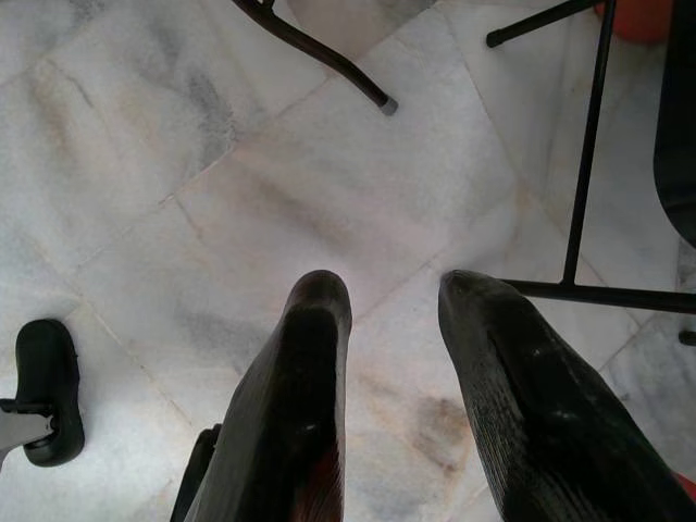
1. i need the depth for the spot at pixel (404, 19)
Approx. 0.72 m
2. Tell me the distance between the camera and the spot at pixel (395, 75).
Approx. 0.71 m
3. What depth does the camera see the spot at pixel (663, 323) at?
Approx. 0.74 m
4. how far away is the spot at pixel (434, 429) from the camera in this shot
Approx. 0.67 m
